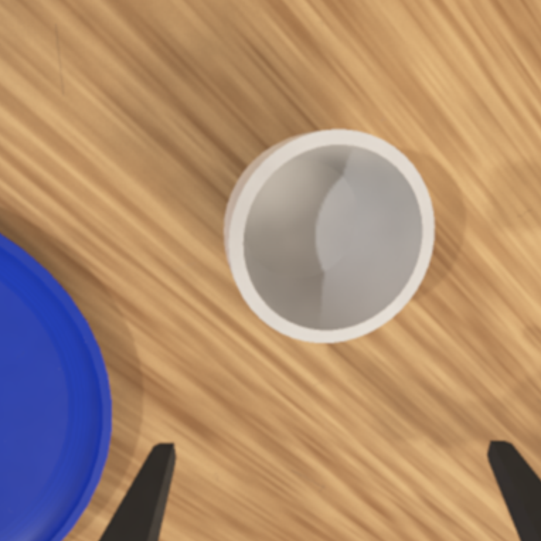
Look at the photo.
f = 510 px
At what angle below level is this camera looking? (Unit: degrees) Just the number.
70
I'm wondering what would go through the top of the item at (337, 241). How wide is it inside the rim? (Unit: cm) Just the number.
5.1
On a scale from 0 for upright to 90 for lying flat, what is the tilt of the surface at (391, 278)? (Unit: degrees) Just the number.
3
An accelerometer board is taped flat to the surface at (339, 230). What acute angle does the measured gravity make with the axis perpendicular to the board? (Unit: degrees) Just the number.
0
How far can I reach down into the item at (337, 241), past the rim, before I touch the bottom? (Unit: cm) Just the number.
3.5
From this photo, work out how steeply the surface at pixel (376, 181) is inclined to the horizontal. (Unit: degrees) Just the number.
80
